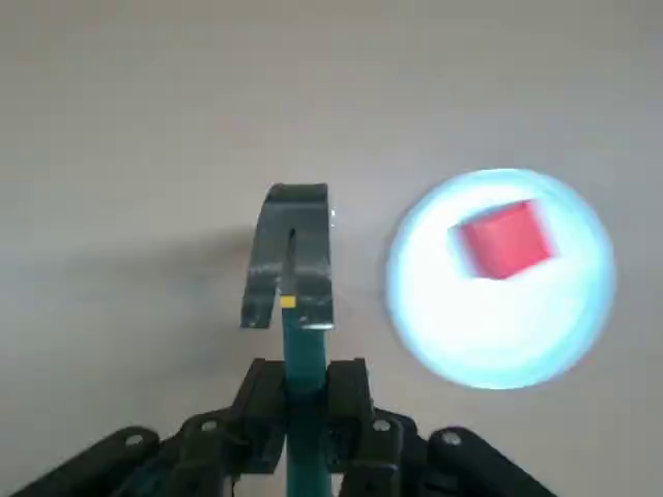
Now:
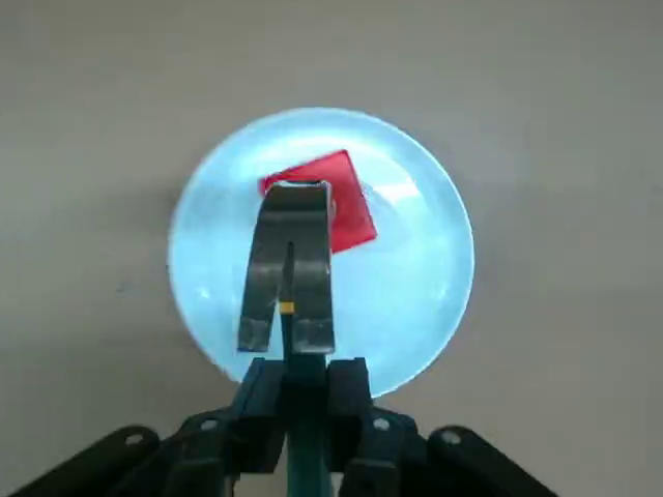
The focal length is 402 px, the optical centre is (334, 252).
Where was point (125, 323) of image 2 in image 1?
[343, 344]
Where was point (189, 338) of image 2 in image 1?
[394, 350]
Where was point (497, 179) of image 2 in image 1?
[608, 208]
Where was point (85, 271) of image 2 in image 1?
hidden
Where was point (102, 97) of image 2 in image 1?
[324, 169]
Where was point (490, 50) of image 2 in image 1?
[594, 121]
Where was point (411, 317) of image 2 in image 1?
[562, 314]
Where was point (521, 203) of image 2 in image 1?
[626, 224]
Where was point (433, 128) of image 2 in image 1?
[561, 176]
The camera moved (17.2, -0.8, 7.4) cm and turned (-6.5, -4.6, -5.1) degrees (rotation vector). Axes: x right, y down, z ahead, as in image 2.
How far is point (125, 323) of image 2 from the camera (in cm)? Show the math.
Match in image 1: (343, 344)
Lens distortion: small
Corrected for the turn = (343, 344) rotated by (6.5, 4.6, 5.1) degrees = (369, 299)
Shift in x = 369 - 125 = 244 px
Pixels from centre = 369 - 334 = 35 px
Depth = (focal length * move right - pixels from centre * move ahead) / shift = (402 * 17.2 - 35 * 7.4) / 244 = (6914.4 - 259) / 244 = 6655.4 / 244 = 27.3 cm
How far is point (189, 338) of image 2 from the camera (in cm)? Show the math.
Match in image 1: (394, 350)
Lens distortion: small
Corrected for the turn = (394, 350) rotated by (6.5, 4.6, 5.1) degrees = (419, 310)
Shift in x = 419 - 189 = 230 px
Pixels from centre = 419 - 334 = 85 px
Depth = (focal length * move right - pixels from centre * move ahead) / shift = (402 * 17.2 - 85 * 7.4) / 230 = (6914.4 - 629) / 230 = 6285.4 / 230 = 27.3 cm
